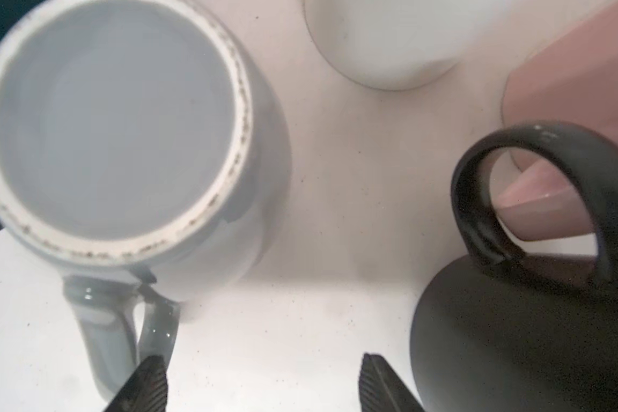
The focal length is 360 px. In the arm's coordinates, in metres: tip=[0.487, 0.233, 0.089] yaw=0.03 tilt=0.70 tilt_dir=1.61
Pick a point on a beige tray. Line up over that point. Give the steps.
Beige tray: at (274, 340)
Spot straight below the gripper: (266, 323)
Offset right in the picture ~ 0.004 m
Offset up in the picture ~ -0.007 m
Picture right, in the arm's axes = (cos(yaw), sin(yaw)) = (cos(0.03), sin(0.03)) = (1.000, 0.030)
Picture up, in the arm's axes = (-sin(yaw), cos(yaw)) = (-0.030, 1.000)
Move = offset right * picture right + offset up * picture up = 0.004 * (1.000, 0.030) + (-0.007) * (-0.030, 1.000) = (0.004, -0.007) m
Goal = tip + move = (0.487, 0.233) + (0.004, -0.007) = (0.491, 0.226) m
Length of the move = sqrt(0.004**2 + (-0.007)**2) = 0.008 m
Lined up before moving (within 0.02 m)? 0.008 < 0.02, so yes
